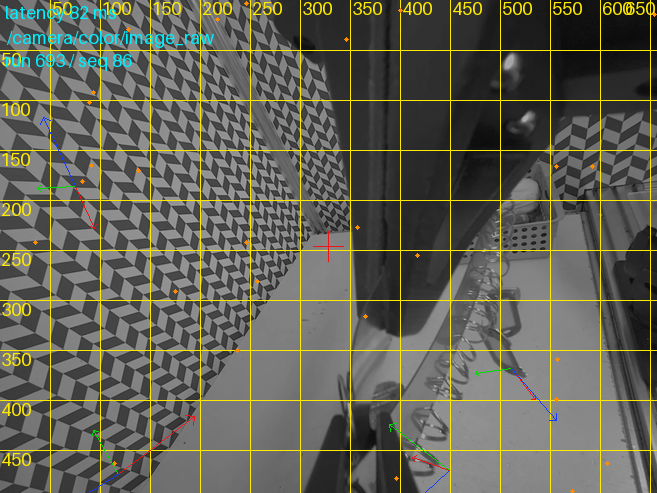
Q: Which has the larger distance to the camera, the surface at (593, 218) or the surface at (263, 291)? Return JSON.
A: {"result": "surface at (263, 291)"}
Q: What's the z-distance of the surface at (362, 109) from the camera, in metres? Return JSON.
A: {"result_m": 0.063}
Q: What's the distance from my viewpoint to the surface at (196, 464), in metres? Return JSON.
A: {"result_m": 0.475}
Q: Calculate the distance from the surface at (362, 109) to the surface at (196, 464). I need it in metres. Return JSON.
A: {"result_m": 0.612}
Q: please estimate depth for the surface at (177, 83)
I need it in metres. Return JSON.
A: {"result_m": 0.566}
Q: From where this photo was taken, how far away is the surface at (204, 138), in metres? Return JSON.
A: {"result_m": 0.607}
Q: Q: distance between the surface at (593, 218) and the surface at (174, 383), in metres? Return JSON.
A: {"result_m": 0.849}
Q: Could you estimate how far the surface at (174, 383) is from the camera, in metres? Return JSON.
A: {"result_m": 0.550}
